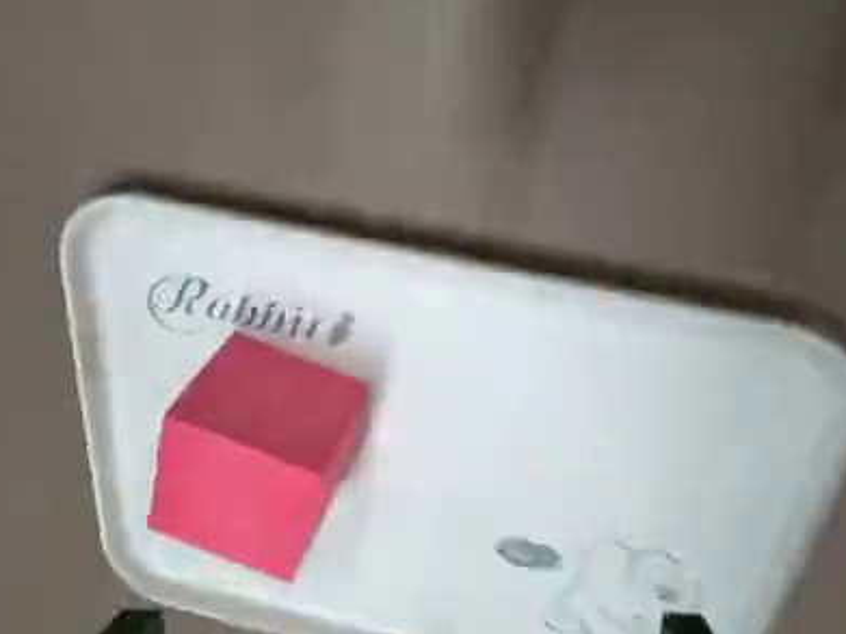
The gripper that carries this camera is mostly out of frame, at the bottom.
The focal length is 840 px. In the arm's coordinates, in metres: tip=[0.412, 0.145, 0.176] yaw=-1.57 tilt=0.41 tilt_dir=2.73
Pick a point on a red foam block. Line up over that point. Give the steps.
Red foam block: pixel (260, 453)
Where the gripper would land: (525, 276)
Gap right in the image: about -0.084 m
Gap up in the image: about -0.050 m
Image right, in the arm's axes = (cos(yaw), sin(yaw)) = (cos(-1.57), sin(-1.57)) = (0.001, -1.000)
Image up, in the arm's axes = (-sin(yaw), cos(yaw)) = (1.000, 0.001)
Move = gap right * image right + gap up * image up = -0.084 * (0.001, -1.000) + (-0.050) * (1.000, 0.001) = (-0.050, 0.084) m
Goal = tip + move = (0.412, 0.145) + (-0.050, 0.084) = (0.362, 0.229) m
Distance to move = sqrt((-0.050)^2 + 0.084^2) = 0.098 m
Lined up before the move (within 0.02 m)? 0.098 >= 0.02, so no
